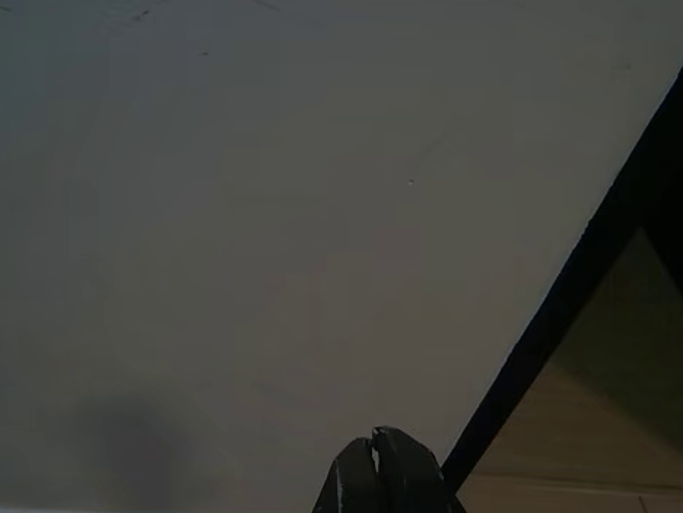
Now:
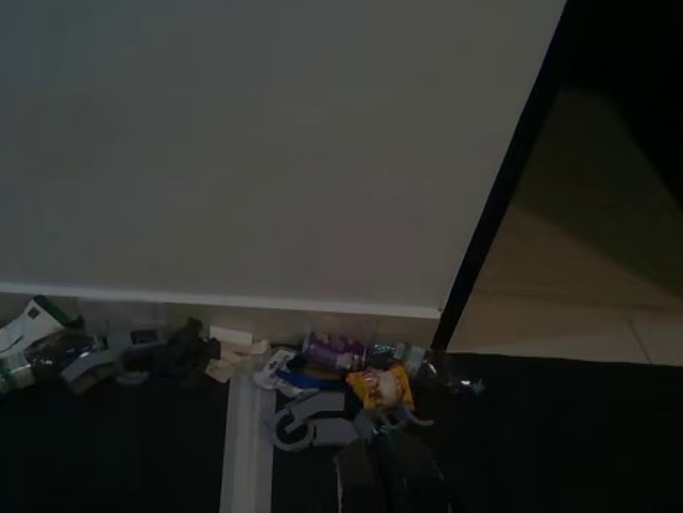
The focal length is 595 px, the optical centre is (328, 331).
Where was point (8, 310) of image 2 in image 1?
out of view
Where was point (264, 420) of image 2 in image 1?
out of view
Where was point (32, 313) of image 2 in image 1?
out of view
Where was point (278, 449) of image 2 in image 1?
out of view
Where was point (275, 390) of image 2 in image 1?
out of view
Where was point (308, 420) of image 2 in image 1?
out of view
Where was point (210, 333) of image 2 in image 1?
out of view
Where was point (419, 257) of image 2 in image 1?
hidden
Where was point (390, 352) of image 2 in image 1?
out of view
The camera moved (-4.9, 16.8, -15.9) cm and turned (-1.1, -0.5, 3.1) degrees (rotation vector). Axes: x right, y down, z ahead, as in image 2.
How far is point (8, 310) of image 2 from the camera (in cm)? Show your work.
Match in image 1: out of view, so can't triangulate
Estimated depth: about 57.4 cm
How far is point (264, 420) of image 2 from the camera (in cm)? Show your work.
Match in image 1: out of view, so can't triangulate
Estimated depth: about 57.1 cm
